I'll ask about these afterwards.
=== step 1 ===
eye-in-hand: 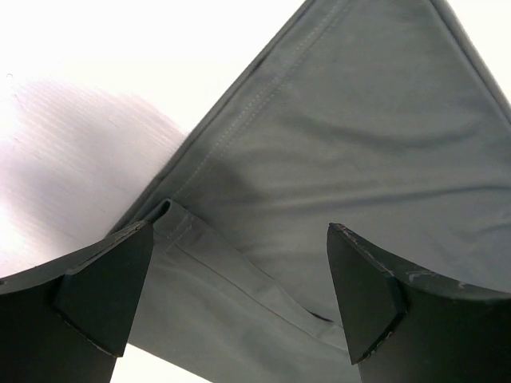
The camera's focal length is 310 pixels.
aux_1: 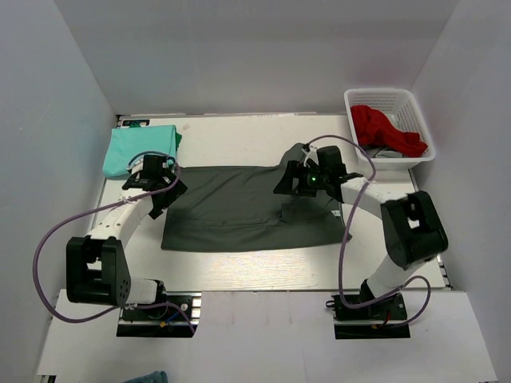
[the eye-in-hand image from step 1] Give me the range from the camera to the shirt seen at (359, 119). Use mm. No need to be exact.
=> 220 millimeters.
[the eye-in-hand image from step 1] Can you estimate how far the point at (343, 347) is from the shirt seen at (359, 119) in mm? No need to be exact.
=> 217 millimeters.
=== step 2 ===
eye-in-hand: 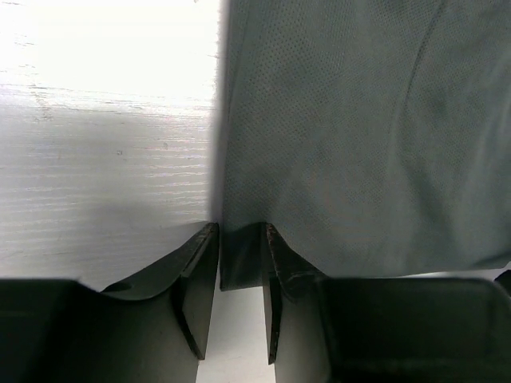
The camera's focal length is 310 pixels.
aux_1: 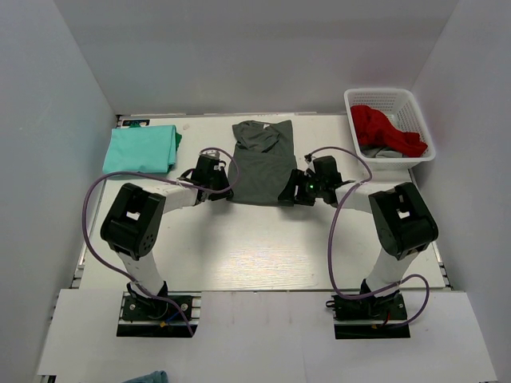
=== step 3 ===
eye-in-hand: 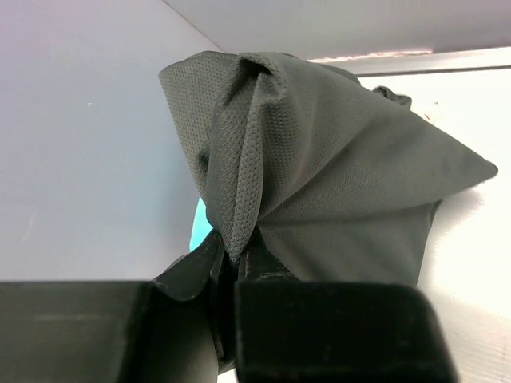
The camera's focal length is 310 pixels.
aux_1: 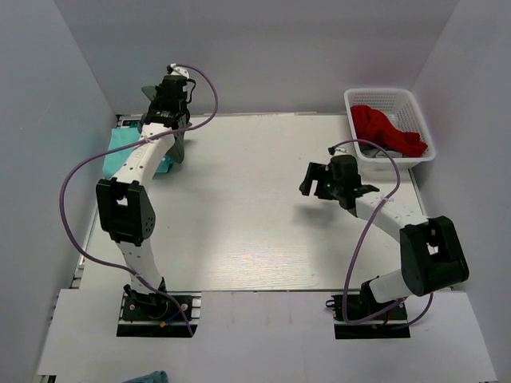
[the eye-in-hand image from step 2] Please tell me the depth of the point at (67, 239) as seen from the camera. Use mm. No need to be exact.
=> 126 millimeters.
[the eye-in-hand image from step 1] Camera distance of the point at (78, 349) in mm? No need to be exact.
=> 88 millimeters.
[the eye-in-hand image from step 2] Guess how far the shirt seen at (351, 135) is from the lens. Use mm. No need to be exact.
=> 157 millimeters.
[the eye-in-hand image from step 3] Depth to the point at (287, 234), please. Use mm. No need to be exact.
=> 157 millimeters.
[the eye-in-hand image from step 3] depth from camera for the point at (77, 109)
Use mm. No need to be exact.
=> 353 millimeters.
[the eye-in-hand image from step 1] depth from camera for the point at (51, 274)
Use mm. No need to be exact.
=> 84 millimeters.
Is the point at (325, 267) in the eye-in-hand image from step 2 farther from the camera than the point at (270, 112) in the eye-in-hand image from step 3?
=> Yes.
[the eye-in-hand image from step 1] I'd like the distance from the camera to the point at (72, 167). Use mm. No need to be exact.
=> 188 millimeters.
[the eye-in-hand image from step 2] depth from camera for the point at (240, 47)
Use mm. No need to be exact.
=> 126 millimeters.
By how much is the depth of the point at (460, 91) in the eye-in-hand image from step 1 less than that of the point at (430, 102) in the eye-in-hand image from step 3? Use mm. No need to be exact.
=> 118 millimeters.
